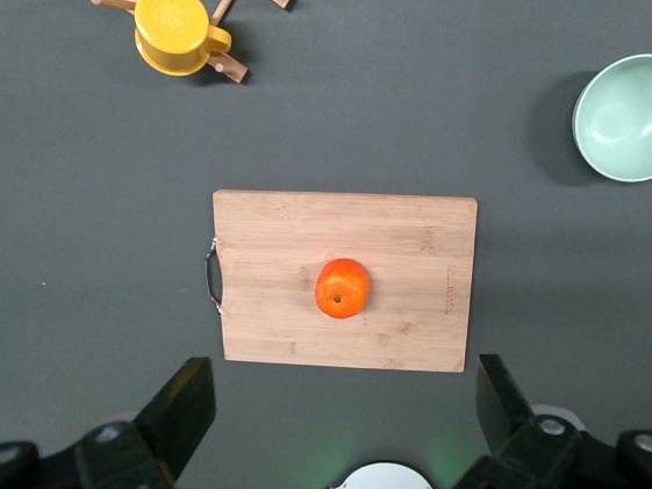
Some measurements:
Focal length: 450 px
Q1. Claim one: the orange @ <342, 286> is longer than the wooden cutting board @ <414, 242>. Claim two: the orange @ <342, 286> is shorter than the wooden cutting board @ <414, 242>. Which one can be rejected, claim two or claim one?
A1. claim one

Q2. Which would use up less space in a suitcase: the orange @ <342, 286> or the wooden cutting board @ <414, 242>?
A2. the orange

